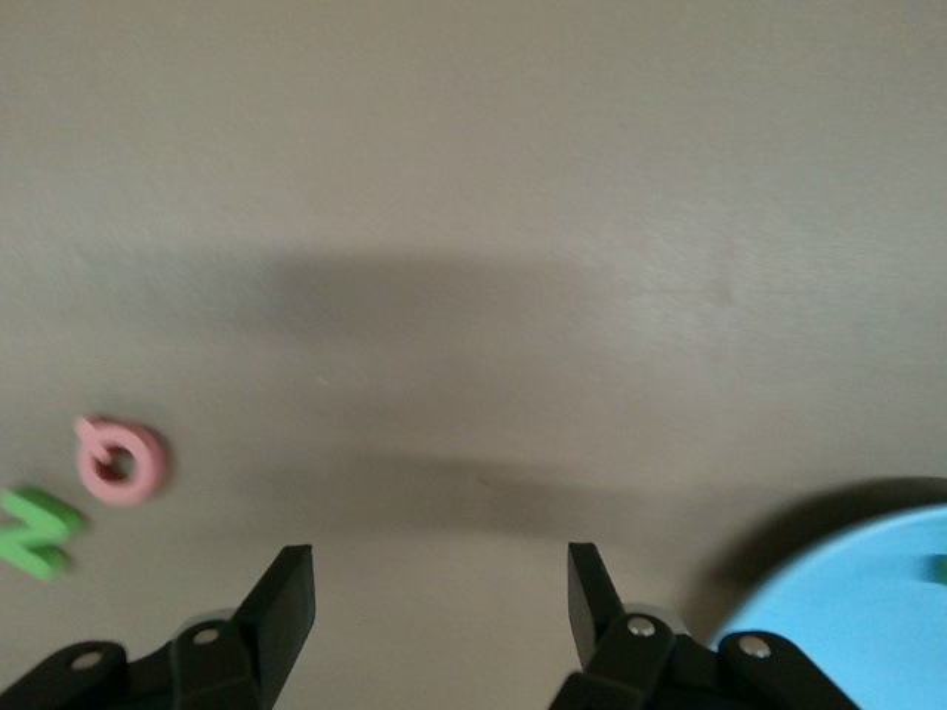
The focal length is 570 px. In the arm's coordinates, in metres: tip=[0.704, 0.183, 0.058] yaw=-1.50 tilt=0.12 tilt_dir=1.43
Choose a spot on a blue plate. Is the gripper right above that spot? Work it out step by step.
Blue plate: at (864, 613)
Going straight down, the gripper lands at: (465, 495)
Offset right in the image ≈ 0.148 m
Offset up in the image ≈ -0.040 m
Image right, in the arm's axes = (cos(yaw), sin(yaw)) = (cos(-1.50), sin(-1.50)) = (0.071, -0.997)
Image up, in the arm's axes = (-sin(yaw), cos(yaw)) = (0.997, 0.071)
Move = offset right · image right + offset up · image up = 0.148 · (0.071, -0.997) + (-0.040) · (0.997, 0.071) = (-0.029, -0.150) m
Target = tip + move = (0.704, 0.183) + (-0.029, -0.150) = (0.675, 0.033) m
Length of the move = √((-0.029)² + (-0.150)²) = 0.153 m
Lined up (within 0.02 m)? 0.153 ≥ 0.02, so no
